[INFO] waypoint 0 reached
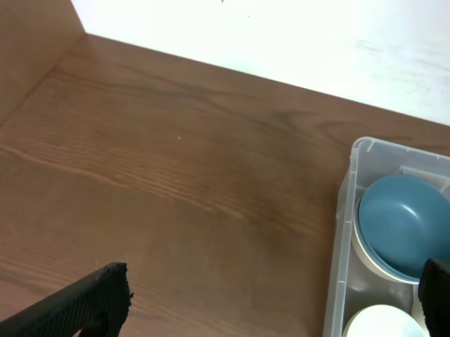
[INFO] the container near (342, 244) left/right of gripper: Right
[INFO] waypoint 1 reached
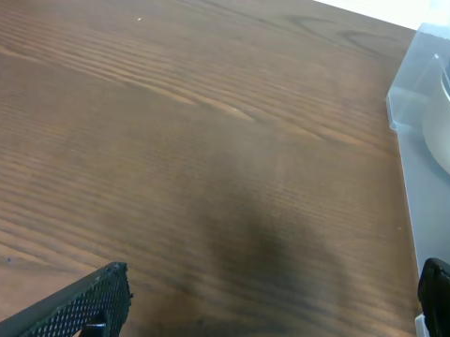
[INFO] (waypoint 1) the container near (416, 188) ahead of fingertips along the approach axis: 18.7 cm
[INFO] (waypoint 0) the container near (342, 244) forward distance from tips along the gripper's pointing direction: 24.9 cm
